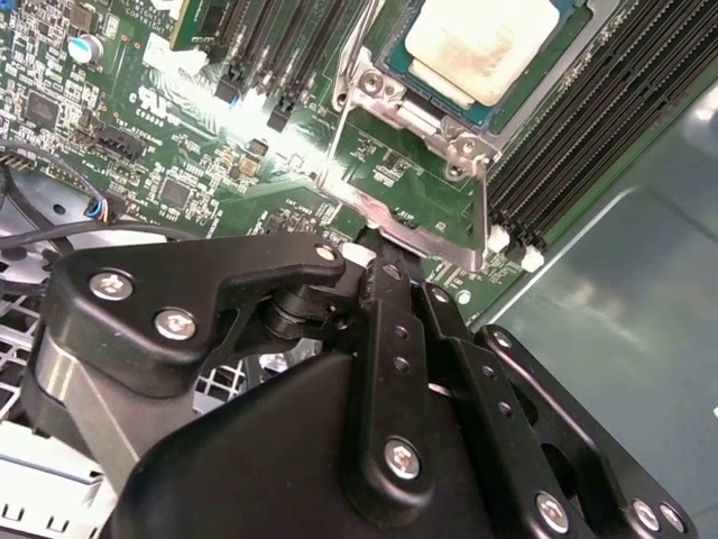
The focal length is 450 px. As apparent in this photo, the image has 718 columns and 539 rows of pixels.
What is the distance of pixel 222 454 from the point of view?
5.7 centimetres

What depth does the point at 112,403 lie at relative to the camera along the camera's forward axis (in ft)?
0.210

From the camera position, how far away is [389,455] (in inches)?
2.44

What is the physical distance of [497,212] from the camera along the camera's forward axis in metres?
0.197

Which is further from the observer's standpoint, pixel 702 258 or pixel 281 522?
pixel 702 258

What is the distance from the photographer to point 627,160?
188 millimetres

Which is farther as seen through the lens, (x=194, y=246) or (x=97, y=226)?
(x=97, y=226)

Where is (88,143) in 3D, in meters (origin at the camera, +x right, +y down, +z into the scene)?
(-0.113, -0.052, 0.185)

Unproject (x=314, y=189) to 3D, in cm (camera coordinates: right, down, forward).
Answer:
(-1.9, -3.4, 19.7)

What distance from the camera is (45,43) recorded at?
6.44 inches

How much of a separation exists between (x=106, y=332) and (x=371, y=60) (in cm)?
13.8

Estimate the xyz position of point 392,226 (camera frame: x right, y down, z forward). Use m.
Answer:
(0.012, -0.014, 0.155)

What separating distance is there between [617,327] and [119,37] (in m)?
0.214

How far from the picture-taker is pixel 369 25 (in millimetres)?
158

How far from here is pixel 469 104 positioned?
0.554ft

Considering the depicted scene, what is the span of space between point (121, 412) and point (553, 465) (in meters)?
0.088

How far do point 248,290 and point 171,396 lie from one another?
2.9 cm

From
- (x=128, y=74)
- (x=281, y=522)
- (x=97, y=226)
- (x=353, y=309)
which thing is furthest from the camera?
(x=97, y=226)

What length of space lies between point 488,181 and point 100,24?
0.534 feet

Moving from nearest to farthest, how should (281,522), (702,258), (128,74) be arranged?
(281,522), (702,258), (128,74)

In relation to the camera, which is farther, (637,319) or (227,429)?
(637,319)

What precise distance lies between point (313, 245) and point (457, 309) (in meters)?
0.044

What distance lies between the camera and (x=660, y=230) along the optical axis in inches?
6.52
